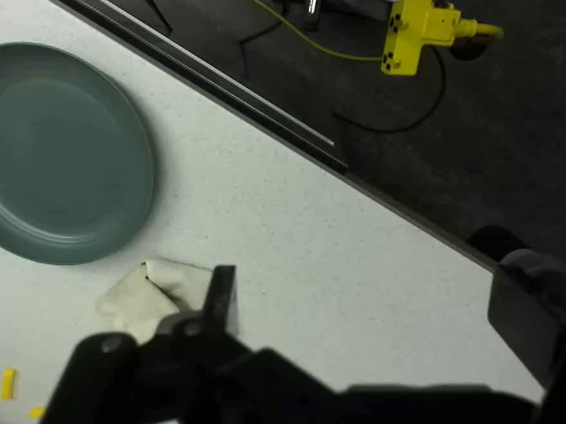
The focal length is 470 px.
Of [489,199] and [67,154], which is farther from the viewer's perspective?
[489,199]

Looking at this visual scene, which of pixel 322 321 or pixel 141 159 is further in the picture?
pixel 322 321

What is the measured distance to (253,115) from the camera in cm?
55.9

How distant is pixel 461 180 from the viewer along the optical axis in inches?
55.50

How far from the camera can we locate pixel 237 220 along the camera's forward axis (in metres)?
0.559

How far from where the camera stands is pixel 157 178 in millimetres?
546

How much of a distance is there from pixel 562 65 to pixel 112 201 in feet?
4.128

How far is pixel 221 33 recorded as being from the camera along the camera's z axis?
1.312 m

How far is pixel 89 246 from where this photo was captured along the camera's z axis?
0.562 m

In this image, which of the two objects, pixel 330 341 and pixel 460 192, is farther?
pixel 460 192

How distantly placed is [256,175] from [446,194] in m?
1.029

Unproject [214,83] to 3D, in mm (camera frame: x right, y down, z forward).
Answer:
(-81, -152, 558)

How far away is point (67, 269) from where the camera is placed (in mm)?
597

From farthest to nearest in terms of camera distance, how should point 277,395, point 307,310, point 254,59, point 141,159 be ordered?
1. point 254,59
2. point 307,310
3. point 141,159
4. point 277,395

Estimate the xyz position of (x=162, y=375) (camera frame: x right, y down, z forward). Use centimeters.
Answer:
(-2.6, 3.5, 10.0)

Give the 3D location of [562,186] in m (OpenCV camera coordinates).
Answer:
(0.812, -0.072, 1.398)

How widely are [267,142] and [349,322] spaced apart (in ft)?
0.825

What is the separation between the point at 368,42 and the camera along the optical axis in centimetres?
130.3

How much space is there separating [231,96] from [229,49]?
32.61 inches

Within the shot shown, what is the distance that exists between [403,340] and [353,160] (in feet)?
2.855

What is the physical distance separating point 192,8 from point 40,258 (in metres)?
0.957

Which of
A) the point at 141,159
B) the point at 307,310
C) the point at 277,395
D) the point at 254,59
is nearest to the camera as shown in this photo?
the point at 277,395

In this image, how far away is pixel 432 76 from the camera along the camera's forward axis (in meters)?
1.321
